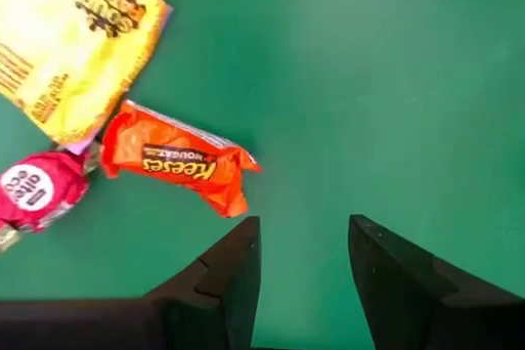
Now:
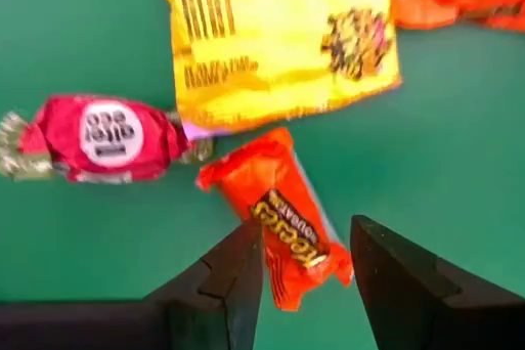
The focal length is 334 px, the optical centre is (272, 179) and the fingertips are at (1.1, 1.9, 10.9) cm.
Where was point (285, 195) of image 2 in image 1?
[155, 144]
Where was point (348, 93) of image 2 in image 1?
[142, 40]
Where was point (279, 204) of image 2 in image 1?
[156, 151]
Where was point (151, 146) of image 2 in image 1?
[57, 176]
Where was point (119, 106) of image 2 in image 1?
[16, 168]
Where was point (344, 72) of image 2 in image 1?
[123, 29]
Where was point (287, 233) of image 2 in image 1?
[176, 166]
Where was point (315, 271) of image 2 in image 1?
[218, 176]
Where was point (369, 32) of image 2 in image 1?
out of view
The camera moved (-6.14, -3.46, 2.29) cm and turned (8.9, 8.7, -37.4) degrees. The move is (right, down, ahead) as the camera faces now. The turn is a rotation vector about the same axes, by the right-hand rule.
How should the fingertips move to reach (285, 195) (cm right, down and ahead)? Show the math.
Match in image 1: (155, 144)
Lens distortion: small
With the camera's turn undone = (155, 144) rotated by (-8.9, -8.7, 37.4) degrees = (133, 109)
Disparity in x = 133 - 285 = -152 px
Pixels from centre = 133 - 272 = -139 px
Depth = (focal length * move right - pixels from centre * move ahead) / disparity = (334 * (-6.14) - (-139) * 2.29) / (-152) = (-2050.76 - (-318.31)) / (-152) = -1732.45 / (-152) = 11.4 cm
Right of the camera = (x - centre x) * depth / focal length = (285 - 272) * 11.4 / 334 = 0.4 cm
Down from the camera = (y - centre y) * depth / focal length = (195 - 179) * 11.4 / 334 = 0.5 cm
Offset = (right, down, depth) - fingertips = (0.4, 0.5, 11.4) - (1.1, 1.9, 10.9) = (-0.7, -1.4, 0.5) cm
Between the fingers? maybe
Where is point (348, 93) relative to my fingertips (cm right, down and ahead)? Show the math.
Match in image 1: (142, 40)
Lens distortion: small
With the camera's turn undone = (142, 40) rotated by (-8.9, -8.7, 37.4) degrees = (191, 26)
Disparity in x = 191 - 348 = -157 px
Pixels from centre = 191 - 272 = -81 px
Depth = (focal length * move right - pixels from centre * move ahead) / disparity = (334 * (-6.14) - (-81) * 2.29) / (-157) = (-2050.76 - (-185.49)) / (-157) = -1865.27 / (-157) = 11.9 cm
Right of the camera = (x - centre x) * depth / focal length = (348 - 272) * 11.9 / 334 = 2.7 cm
Down from the camera = (y - centre y) * depth / focal length = (93 - 179) * 11.9 / 334 = -3.1 cm
Offset = (right, down, depth) - fingertips = (2.7, -3.1, 11.9) - (1.1, 1.9, 10.9) = (1.6, -5.0, 1.0) cm
Between the fingers? no
